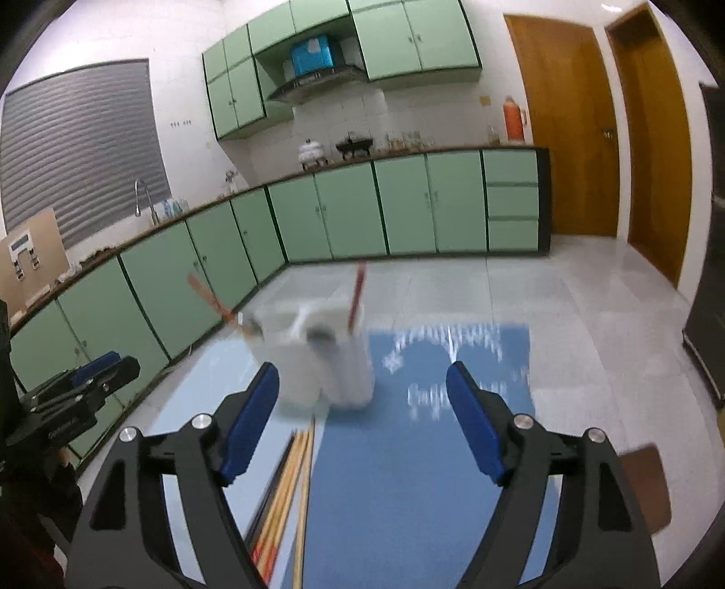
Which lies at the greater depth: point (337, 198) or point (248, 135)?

Point (248, 135).

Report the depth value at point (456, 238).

6.0 ft.

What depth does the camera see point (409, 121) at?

6.4 ft.

